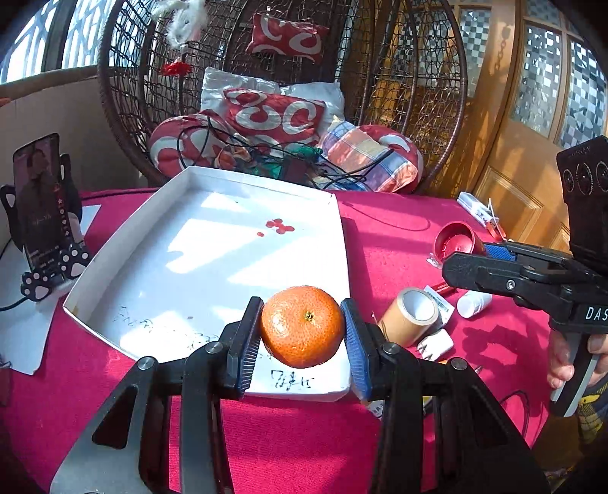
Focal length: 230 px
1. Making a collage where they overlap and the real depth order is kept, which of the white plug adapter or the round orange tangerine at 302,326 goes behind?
the white plug adapter
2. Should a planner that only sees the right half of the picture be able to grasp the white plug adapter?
yes
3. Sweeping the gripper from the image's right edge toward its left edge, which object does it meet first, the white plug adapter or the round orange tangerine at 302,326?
the white plug adapter
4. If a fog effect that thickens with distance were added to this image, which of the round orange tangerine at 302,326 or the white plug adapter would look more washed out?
the white plug adapter
